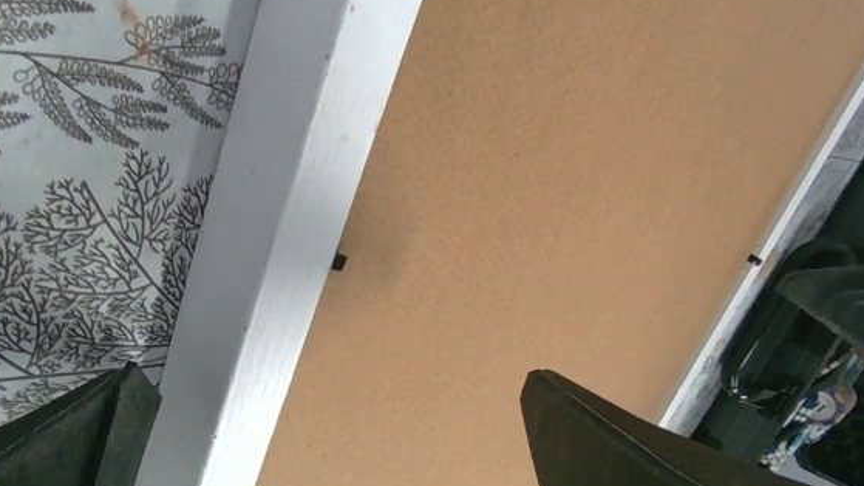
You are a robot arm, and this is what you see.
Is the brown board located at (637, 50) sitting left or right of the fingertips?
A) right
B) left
A)
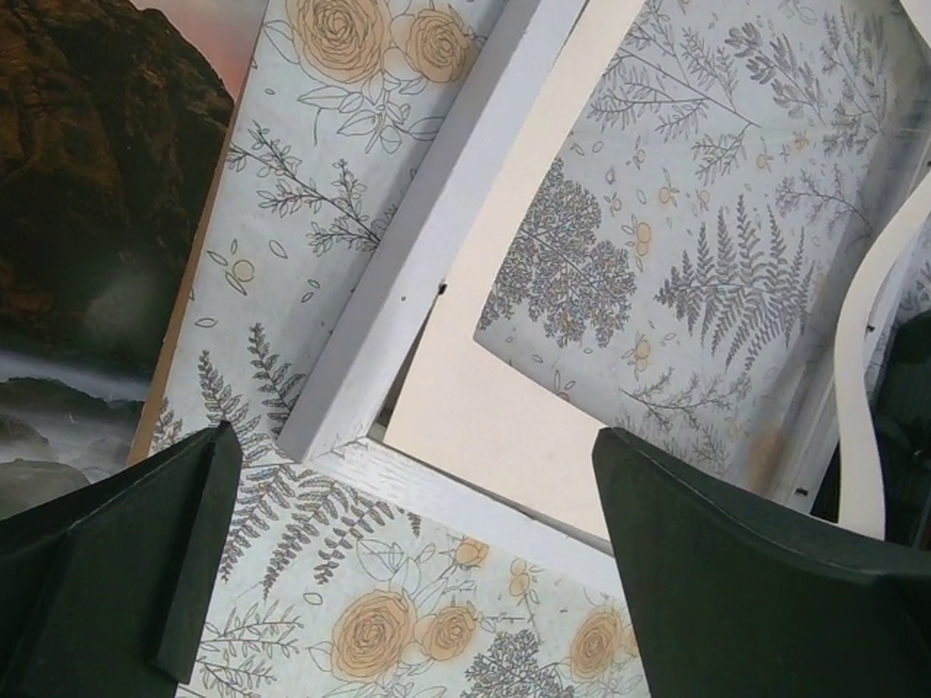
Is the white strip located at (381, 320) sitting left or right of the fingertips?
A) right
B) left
B)
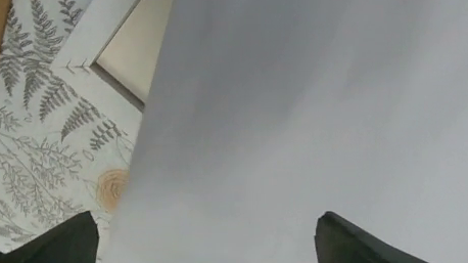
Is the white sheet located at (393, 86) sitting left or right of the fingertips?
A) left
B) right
B)
